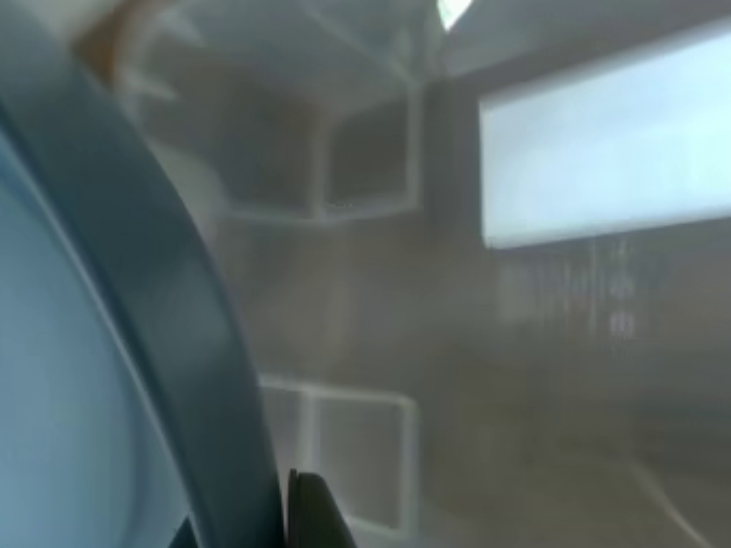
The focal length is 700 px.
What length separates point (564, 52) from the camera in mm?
333

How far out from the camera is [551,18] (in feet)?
1.114

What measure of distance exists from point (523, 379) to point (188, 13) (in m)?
0.232

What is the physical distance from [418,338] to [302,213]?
4.43 inches

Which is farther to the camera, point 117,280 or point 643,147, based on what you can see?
point 643,147

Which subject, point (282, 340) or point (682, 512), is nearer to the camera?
point (682, 512)

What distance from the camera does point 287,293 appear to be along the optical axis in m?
0.422

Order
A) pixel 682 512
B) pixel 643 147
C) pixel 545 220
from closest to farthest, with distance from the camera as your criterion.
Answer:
pixel 682 512 < pixel 643 147 < pixel 545 220

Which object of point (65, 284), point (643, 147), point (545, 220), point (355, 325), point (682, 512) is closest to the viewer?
point (65, 284)

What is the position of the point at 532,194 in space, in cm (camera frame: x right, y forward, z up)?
(7.4, 33.6, 3.7)

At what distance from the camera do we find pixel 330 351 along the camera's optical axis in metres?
0.409

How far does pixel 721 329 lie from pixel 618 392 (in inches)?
1.76

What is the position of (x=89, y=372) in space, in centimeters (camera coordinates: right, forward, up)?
(-5.4, 12.9, -1.9)

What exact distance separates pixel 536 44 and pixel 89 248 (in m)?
0.315

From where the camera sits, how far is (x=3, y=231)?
0.126 meters

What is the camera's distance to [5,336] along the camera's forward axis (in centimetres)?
13.2

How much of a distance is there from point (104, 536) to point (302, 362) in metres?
0.280

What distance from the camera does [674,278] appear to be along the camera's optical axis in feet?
0.960

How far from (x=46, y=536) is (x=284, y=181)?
30.7 cm

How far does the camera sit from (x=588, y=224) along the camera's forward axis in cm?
31.7

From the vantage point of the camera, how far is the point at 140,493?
5.22 inches

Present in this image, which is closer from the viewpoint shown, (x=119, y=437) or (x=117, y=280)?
(x=117, y=280)

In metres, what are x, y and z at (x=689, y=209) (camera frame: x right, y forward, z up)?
(0.122, 0.291, 0.025)
